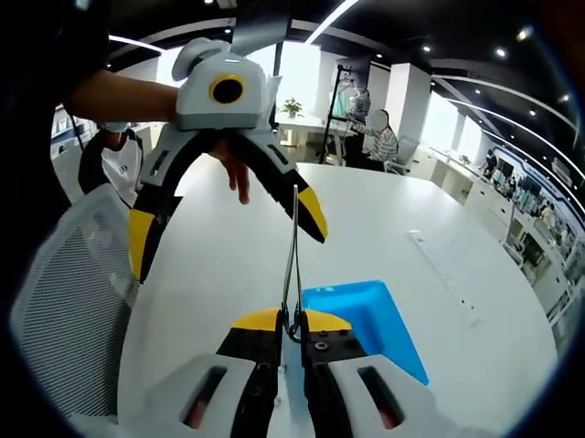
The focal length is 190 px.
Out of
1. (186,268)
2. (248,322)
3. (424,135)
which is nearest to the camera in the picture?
(248,322)

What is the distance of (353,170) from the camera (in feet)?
2.548

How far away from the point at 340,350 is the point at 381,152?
7.103ft

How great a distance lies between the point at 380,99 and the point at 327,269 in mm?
4519

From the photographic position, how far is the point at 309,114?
3.382 meters

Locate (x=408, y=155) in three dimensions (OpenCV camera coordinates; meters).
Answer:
(1.271, -0.757, 1.790)

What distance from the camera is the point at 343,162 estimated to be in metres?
2.306

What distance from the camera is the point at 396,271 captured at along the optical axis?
0.328 meters

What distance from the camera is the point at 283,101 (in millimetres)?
2625

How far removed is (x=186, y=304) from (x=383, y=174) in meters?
0.877

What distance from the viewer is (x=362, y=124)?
71.06 inches

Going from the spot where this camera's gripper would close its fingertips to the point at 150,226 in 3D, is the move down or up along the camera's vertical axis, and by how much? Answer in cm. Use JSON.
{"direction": "up", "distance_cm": 5.9}

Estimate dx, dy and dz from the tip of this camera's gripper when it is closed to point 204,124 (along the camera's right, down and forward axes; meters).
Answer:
(-0.078, -0.144, 0.007)

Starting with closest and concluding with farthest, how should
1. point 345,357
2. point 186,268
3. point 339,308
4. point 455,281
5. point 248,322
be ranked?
point 345,357
point 248,322
point 339,308
point 186,268
point 455,281

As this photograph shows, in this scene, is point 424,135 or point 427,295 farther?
point 424,135

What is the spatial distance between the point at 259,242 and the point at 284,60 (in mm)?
3989

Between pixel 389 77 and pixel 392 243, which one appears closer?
pixel 392 243

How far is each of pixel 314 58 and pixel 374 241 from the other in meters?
4.083

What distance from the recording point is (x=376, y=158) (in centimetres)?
191.3

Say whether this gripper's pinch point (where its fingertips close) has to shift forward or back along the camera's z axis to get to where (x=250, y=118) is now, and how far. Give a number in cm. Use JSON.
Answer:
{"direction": "forward", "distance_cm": 2.1}

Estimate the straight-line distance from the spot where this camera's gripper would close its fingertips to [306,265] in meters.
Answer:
0.197

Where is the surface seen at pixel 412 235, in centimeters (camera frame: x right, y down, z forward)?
(30.6, 3.3, 43.2)

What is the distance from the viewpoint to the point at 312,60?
2802mm

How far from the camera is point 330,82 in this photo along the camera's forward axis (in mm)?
3065

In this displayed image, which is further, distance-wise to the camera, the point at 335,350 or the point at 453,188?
the point at 453,188

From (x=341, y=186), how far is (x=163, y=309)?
0.583m

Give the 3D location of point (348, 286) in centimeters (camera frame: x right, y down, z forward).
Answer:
(6.9, 8.0, 23.0)
